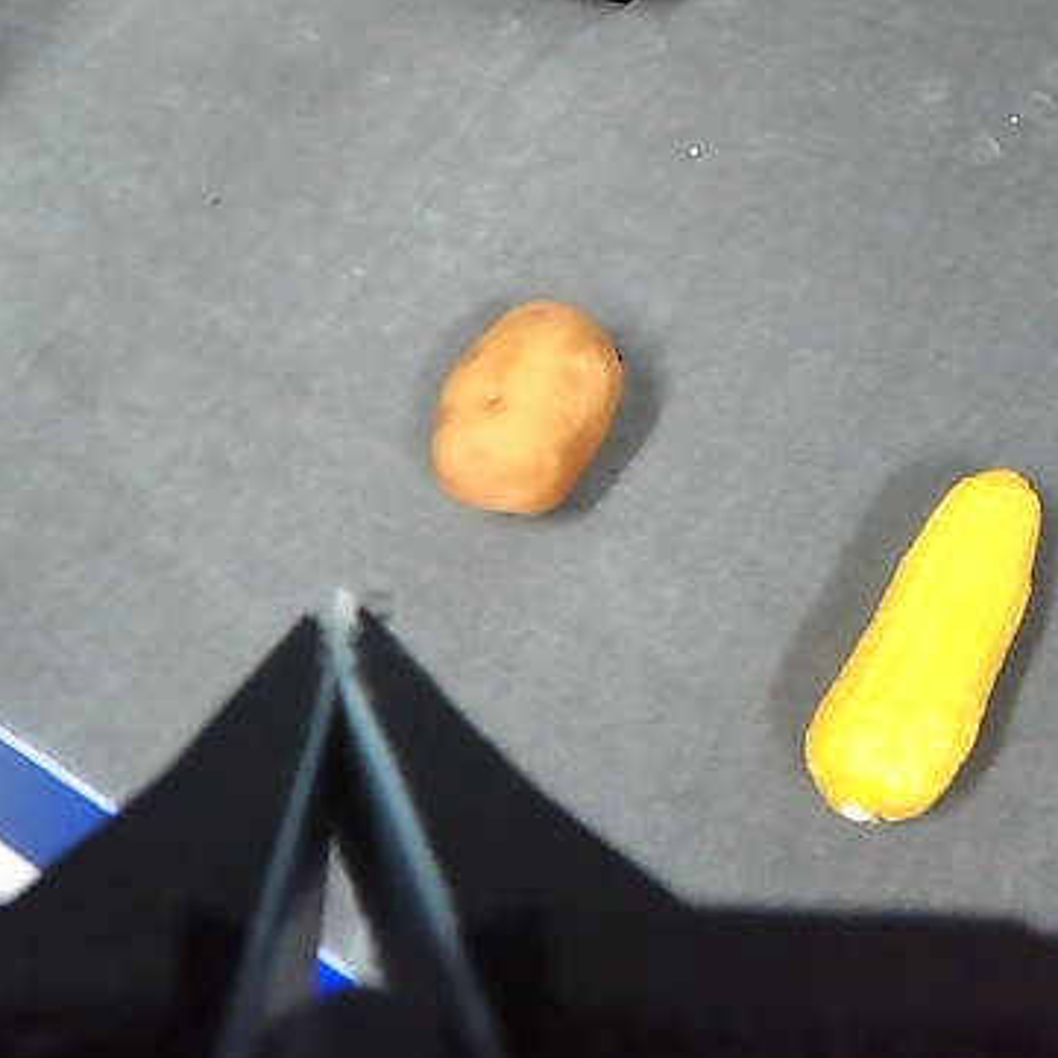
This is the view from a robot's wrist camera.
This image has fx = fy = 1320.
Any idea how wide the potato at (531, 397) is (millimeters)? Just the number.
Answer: 62
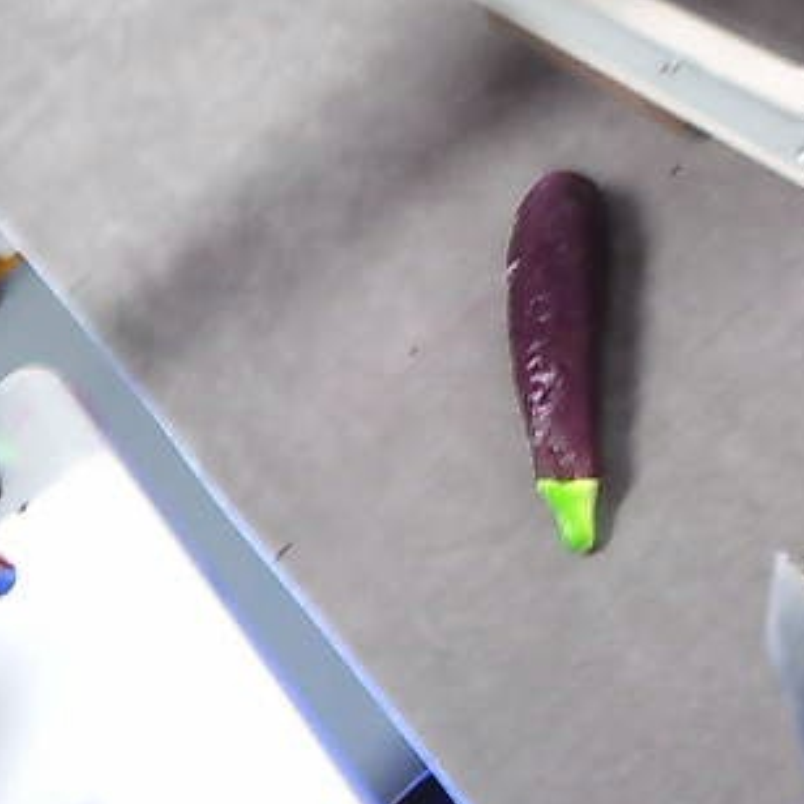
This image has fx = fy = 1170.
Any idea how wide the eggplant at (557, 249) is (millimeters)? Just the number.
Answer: 35
